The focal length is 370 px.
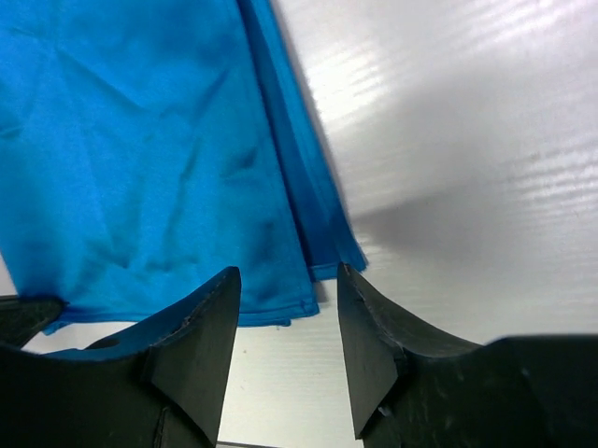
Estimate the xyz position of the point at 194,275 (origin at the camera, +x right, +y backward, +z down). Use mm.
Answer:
(-63, -218, 29)

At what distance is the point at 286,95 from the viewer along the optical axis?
0.157 meters

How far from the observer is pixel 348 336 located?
12.3 centimetres

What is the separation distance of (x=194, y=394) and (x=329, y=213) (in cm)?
10.1

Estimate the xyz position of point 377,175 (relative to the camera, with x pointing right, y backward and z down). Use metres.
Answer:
(0.032, -0.155, -0.021)

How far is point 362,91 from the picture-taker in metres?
0.145

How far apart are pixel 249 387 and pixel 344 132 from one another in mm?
176

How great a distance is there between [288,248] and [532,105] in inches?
4.52

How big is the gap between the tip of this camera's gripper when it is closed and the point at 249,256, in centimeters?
5.0

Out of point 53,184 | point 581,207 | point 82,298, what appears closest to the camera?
point 581,207

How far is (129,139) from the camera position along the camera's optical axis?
8.01 inches

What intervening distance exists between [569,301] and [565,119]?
0.225ft

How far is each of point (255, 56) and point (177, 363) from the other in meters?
0.130

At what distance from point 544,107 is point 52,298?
0.336 metres

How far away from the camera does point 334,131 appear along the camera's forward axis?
0.156 meters

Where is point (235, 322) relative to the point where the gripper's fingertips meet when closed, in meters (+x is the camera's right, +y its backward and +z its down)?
(-0.020, 0.008, 0.017)

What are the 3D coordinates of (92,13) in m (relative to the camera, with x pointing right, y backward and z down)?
(-0.105, -0.184, -0.108)

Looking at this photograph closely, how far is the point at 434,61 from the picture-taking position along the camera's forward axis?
0.431 feet

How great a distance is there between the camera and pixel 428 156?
14.3 centimetres

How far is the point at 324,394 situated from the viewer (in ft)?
0.696

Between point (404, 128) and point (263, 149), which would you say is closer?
point (404, 128)

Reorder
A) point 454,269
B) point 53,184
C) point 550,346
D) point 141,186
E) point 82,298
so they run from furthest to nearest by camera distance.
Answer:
point 82,298 > point 53,184 > point 141,186 > point 454,269 > point 550,346

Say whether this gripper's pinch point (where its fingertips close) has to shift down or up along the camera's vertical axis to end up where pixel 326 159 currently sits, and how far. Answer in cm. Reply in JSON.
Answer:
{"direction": "up", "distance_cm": 4.9}

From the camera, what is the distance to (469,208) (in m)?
0.144

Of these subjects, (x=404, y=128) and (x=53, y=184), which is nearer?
(x=404, y=128)

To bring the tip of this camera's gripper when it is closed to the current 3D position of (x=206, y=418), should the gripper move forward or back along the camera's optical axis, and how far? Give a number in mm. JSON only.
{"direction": "back", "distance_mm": 51}
